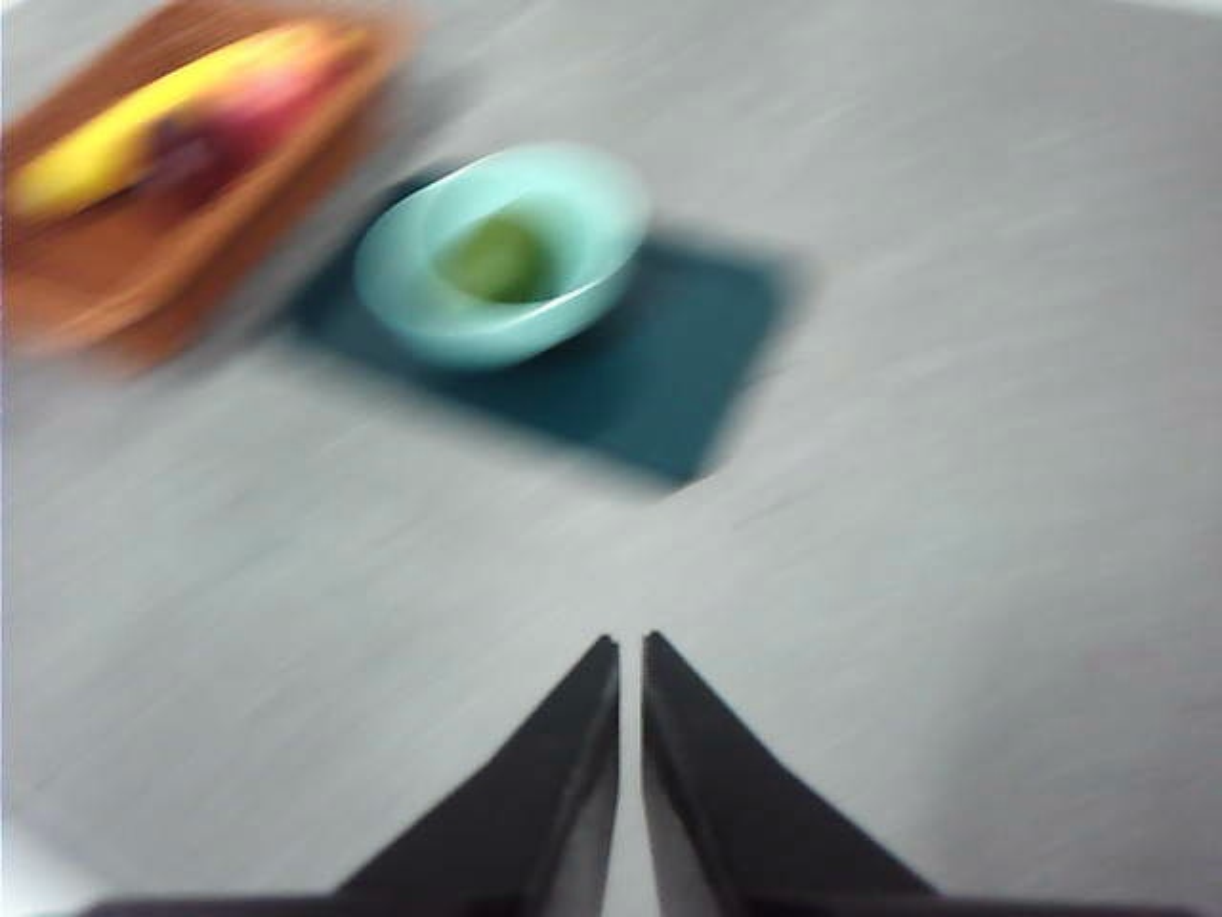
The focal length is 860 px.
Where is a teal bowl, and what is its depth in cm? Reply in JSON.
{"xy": [596, 224], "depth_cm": 45.0}
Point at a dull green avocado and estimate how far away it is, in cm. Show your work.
Position in the image: (499, 262)
Endpoints: (456, 287), (543, 244)
Apparent span = √((543 − 456)² + (287 − 244)²) = 97 px
True span ≈ 5.0 cm
Depth = focal length × true span / apparent span = 860 × 5.0 / 97 = 44.3 cm
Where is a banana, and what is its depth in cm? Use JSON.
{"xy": [100, 161], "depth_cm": 51.4}
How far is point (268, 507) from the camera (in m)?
0.42
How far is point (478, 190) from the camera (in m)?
0.46
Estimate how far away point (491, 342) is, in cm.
42.4
